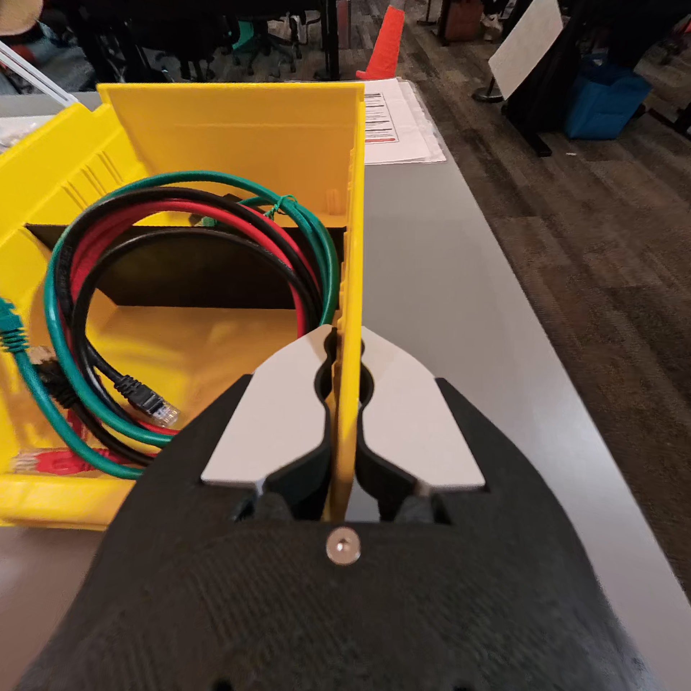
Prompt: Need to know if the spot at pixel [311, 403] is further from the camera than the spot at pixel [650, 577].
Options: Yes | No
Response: No

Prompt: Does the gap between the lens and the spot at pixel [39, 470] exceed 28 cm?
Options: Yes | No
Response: No

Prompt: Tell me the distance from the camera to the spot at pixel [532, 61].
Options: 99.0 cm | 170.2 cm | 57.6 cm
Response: 170.2 cm

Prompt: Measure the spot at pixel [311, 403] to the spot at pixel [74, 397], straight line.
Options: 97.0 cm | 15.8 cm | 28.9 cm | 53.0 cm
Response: 15.8 cm

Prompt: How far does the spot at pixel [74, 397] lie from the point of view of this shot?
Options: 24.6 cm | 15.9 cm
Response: 15.9 cm

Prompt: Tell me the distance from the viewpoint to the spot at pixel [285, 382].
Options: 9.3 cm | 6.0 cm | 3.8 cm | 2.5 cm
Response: 9.3 cm

